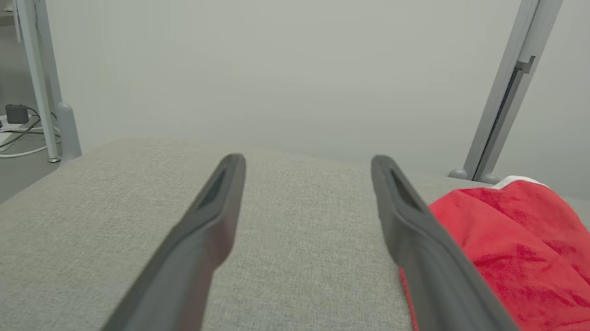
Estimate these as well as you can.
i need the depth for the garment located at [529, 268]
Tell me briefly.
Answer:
0.232 meters.
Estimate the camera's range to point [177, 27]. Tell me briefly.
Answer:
Looks like 0.717 meters.
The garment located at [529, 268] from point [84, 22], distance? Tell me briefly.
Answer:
Somewhere around 0.928 meters.
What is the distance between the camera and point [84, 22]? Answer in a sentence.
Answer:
I'd say 0.758 meters.
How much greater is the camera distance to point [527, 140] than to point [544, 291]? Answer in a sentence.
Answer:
Point [527, 140] sits 0.456 meters further back.
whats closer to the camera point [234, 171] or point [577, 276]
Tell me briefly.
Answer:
Point [234, 171], by the look of it.
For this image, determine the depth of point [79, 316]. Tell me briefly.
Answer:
0.230 meters from the camera.
